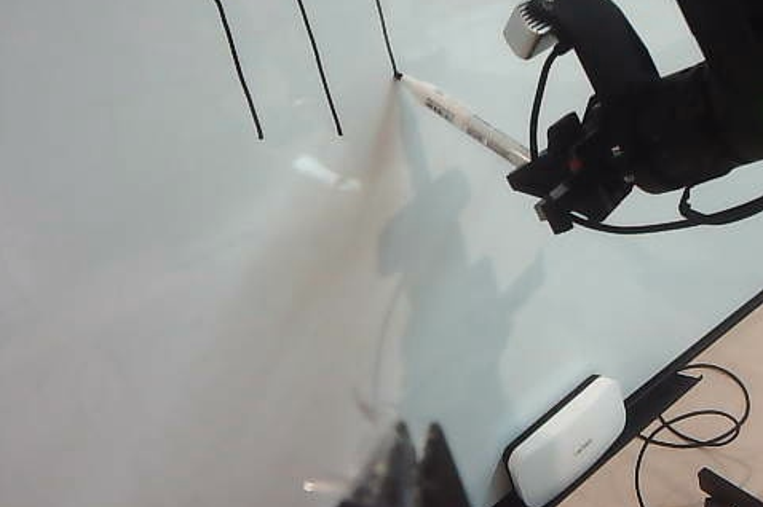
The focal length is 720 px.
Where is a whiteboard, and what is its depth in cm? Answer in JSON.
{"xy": [206, 305], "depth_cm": 45.0}
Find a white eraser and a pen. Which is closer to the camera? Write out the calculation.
White eraser: pixel (564, 444), depth: about 63.6 cm
Pen: pixel (433, 98), depth: about 51.1 cm
Comparison: 51.1 < 63.6
Closer: pen
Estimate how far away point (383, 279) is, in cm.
52.5
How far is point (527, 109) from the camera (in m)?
0.576
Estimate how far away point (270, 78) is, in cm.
44.8
